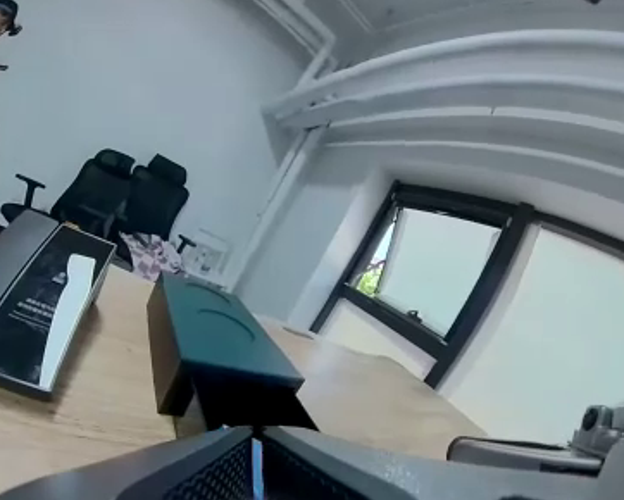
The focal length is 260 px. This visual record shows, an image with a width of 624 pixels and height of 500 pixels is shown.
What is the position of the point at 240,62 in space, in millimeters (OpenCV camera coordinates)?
(-587, -1765, 2186)

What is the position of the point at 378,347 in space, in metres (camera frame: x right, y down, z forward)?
(0.447, 0.617, 1.614)

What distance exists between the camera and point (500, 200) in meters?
1.445

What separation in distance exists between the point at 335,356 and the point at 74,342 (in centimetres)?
64.3

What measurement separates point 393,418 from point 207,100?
257.7cm

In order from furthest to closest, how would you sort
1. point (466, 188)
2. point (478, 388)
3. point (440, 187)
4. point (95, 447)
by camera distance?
point (440, 187), point (466, 188), point (478, 388), point (95, 447)

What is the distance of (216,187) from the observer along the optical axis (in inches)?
91.93

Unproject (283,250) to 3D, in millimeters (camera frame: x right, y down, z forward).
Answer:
(-238, 4, 2206)

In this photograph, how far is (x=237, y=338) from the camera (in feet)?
0.934

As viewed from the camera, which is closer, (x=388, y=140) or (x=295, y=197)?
(x=388, y=140)

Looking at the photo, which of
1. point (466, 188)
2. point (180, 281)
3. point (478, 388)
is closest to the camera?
point (180, 281)

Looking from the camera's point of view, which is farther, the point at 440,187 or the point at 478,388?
the point at 440,187

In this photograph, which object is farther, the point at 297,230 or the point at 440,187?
the point at 297,230

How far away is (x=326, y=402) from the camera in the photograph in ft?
1.295

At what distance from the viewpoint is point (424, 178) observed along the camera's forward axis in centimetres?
177.2

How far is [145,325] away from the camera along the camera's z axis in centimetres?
31.3

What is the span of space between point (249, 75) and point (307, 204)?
137.4 centimetres

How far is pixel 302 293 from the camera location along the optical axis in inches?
71.16

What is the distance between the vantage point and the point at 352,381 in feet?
1.862

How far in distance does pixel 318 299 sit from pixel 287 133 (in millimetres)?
1754

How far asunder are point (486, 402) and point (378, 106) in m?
1.778

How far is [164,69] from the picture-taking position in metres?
1.815

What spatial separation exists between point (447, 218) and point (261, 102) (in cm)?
193.0
